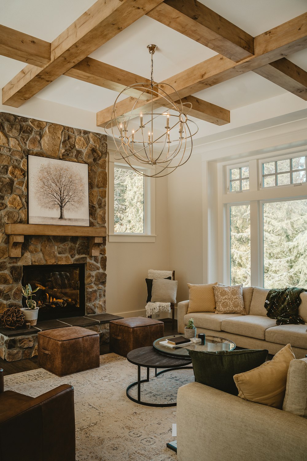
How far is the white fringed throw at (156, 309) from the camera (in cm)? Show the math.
Edge pixels: (145, 308), (170, 305)
Real span ≈ 39.2 cm
Span in pixels = sqrt((170 - 145)^2 + (308 - 305)^2) = 25 px
Focal length ≈ 370 px
Distance = focal length * real span / span in pixels = 370 * 39.2 / 25 = 580.2 cm
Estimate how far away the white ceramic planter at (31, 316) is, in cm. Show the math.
Edge pixels: (21, 308), (35, 325)
Real span ≈ 26.4 cm
Span in pixels = sqrt((35 - 21)^2 + (325 - 308)^2) = 22 px
Distance = focal length * real span / span in pixels = 370 * 26.4 / 22 = 444.0 cm
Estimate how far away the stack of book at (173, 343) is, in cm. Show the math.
Edge pixels: (161, 344), (189, 339)
Real span ≈ 26.9 cm
Span in pixels = sqrt((189 - 161)^2 + (344 - 339)^2) = 28 px
Distance = focal length * real span / span in pixels = 370 * 26.9 / 28 = 355.5 cm
